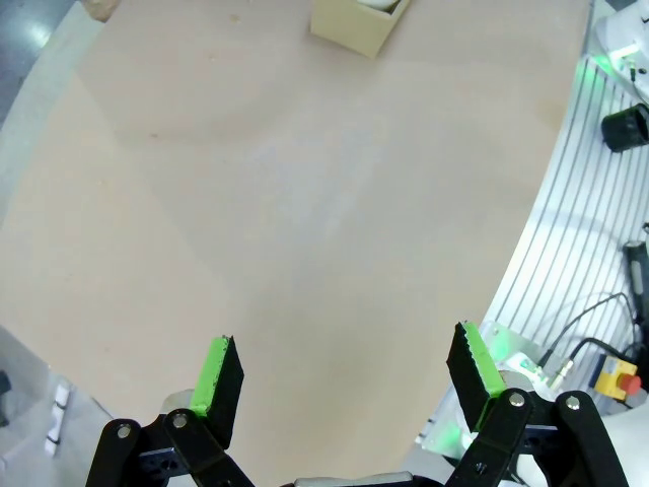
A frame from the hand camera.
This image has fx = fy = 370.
| depth reading for pixel (141, 121) | 38.8 cm |
| est. distance pixel (496, 73) to pixel (280, 291) | 45.5 cm |
| pixel (496, 73) vs pixel (354, 454) farther | pixel (496, 73) |
| camera depth of pixel (280, 291) | 39.9 cm |
| camera-to-pixel (342, 375) distance | 40.3 cm |
| pixel (389, 326) observed depth | 41.7 cm |
